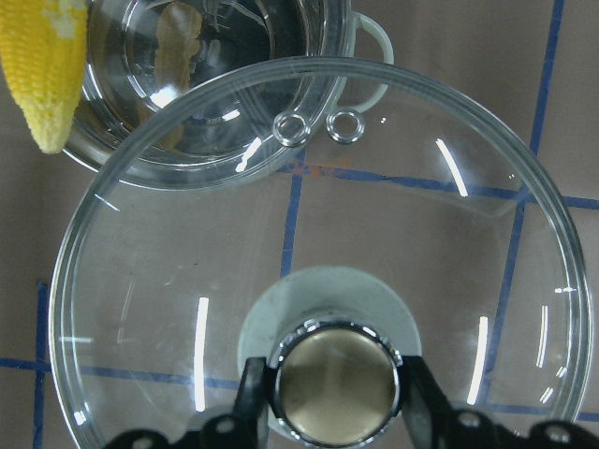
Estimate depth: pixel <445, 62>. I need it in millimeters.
Approx. 426 millimeters
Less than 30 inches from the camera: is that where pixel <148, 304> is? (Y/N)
Y
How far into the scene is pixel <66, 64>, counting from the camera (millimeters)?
Approx. 291 millimeters
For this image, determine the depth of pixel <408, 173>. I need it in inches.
Approx. 17.3 inches
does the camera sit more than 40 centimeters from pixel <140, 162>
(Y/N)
N
